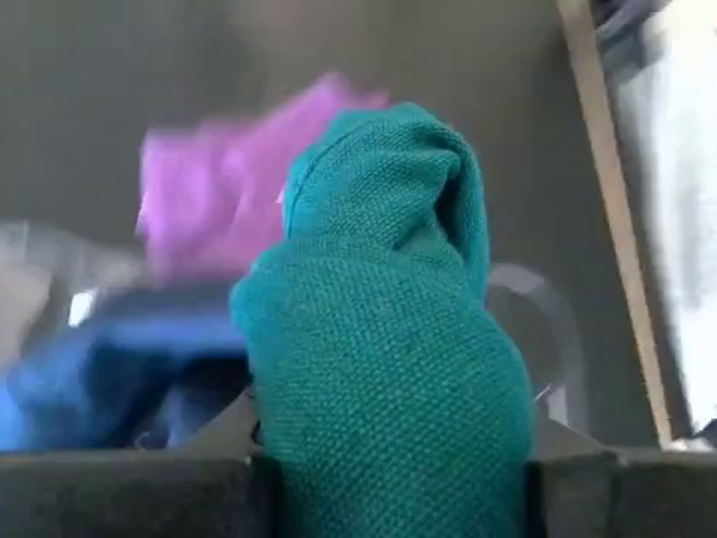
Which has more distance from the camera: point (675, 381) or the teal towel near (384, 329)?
point (675, 381)
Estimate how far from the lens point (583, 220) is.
14.6 inches
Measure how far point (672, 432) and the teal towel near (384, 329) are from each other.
14.7 inches
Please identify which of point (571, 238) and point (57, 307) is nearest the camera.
point (57, 307)
